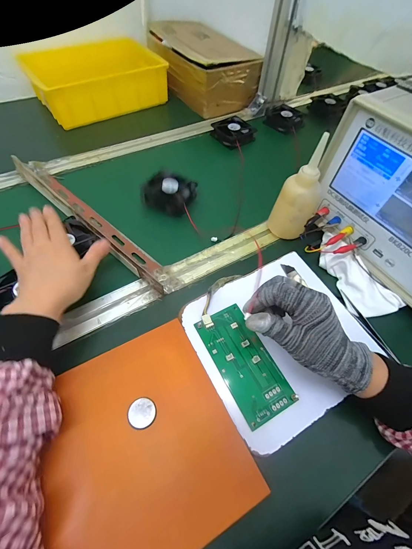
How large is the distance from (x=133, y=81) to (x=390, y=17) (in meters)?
0.505

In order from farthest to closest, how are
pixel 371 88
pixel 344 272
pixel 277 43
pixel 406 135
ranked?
pixel 371 88 > pixel 277 43 > pixel 344 272 > pixel 406 135

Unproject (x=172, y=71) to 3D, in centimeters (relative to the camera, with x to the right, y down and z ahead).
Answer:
(-8.5, -51.1, 65.3)

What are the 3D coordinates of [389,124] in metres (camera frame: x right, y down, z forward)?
(0.213, -0.174, 0.301)

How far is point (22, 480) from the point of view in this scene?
207 millimetres

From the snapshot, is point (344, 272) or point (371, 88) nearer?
point (344, 272)

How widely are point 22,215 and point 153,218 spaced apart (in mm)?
190

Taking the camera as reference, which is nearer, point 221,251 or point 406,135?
point 406,135

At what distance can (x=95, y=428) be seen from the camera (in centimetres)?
26.3

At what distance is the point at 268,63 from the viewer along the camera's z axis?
0.598m

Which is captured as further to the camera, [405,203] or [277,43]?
[277,43]

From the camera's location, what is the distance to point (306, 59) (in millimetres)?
651

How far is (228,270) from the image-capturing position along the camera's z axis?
0.400 m

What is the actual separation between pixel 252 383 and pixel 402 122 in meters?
0.338

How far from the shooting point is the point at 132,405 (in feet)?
0.900

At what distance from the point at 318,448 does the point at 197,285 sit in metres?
0.256

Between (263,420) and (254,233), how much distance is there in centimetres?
28.6

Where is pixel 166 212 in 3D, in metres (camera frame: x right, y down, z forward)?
(-0.068, -0.108, 0.451)

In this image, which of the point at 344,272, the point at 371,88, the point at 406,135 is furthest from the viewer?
the point at 371,88

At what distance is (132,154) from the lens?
552mm

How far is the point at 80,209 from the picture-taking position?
453mm

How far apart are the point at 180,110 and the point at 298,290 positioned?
0.651 meters

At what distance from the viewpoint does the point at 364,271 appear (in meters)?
0.389
